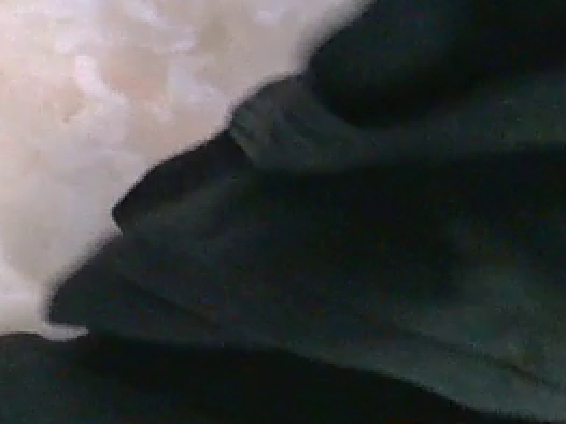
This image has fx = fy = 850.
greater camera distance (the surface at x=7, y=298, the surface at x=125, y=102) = the surface at x=125, y=102
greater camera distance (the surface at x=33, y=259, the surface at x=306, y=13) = the surface at x=306, y=13
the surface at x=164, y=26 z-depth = 449mm
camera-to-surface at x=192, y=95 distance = 438mm
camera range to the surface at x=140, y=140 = 412mm
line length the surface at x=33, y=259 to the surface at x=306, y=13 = 231mm
